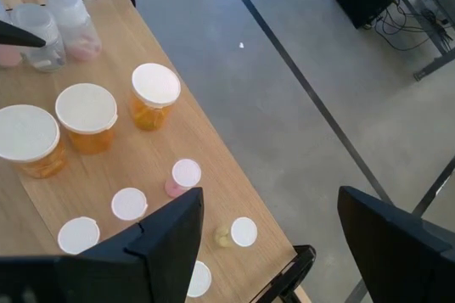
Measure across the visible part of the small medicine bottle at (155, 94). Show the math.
True span ≈ 7.0 cm
Opposite edges: (153, 129), (157, 63)
Span in the image = √((157 − 153)² + (129 − 63)²) = 66 px
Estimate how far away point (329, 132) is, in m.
1.831
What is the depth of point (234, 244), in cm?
24.9
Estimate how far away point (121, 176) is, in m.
0.282
